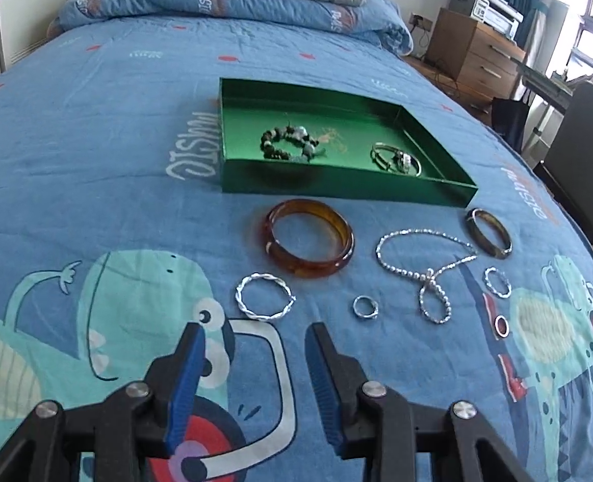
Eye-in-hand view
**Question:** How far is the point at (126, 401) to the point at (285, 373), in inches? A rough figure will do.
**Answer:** 5 in

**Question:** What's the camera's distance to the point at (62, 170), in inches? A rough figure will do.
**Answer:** 10 in

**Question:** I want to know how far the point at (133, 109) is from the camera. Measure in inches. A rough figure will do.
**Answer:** 14 in

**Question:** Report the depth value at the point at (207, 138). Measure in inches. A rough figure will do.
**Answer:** 13 in

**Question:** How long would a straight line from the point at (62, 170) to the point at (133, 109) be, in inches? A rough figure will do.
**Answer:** 6 in

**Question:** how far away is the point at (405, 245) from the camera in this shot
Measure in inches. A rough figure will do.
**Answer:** 11 in

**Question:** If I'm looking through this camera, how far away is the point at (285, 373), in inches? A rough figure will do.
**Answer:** 7 in

